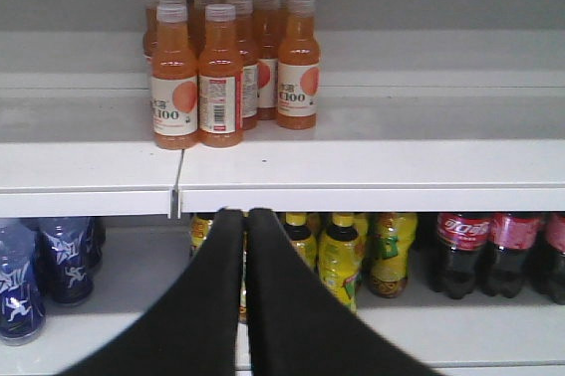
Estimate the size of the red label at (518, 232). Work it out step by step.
Physical span ≈ 6.9 cm
Endpoints: (491, 227), (535, 235)
Span in pixels = √((535 - 491)² + (235 - 227)²) = 45 px
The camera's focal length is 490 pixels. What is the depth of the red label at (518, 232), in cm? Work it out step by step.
Depth = focal length × physical span / span in pixels = 490 × 6.9 / 45 = 75.1 cm
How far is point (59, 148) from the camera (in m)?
0.693
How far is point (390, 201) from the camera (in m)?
0.604
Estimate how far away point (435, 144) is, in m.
0.715
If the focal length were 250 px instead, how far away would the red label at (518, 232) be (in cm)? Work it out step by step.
Depth = focal length × physical span / span in pixels = 250 × 6.9 / 45 = 38.3 cm
